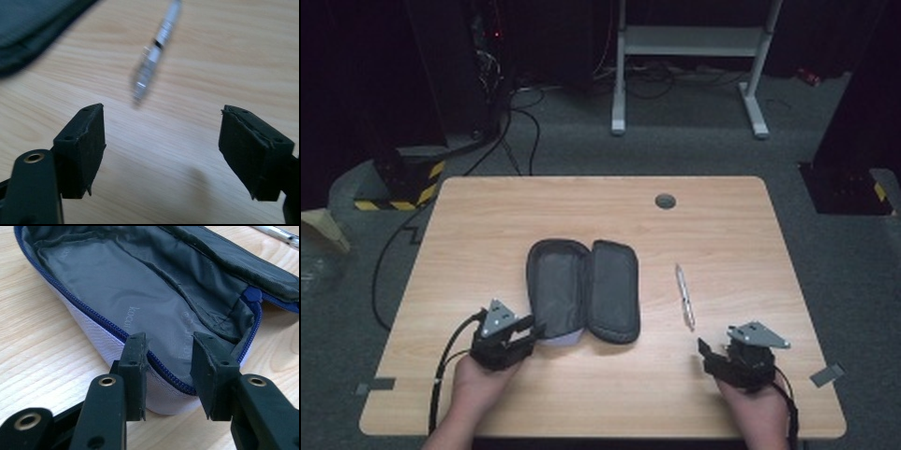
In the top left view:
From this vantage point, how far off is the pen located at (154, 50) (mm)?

Estimated at 169 millimeters.

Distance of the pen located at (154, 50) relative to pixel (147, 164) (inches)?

Roughly 4 inches in a straight line.

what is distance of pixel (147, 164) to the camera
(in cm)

12 centimeters.

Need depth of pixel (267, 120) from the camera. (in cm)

The depth is 14 centimeters.

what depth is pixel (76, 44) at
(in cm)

Roughly 19 centimeters.

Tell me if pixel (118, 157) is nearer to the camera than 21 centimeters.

Yes.

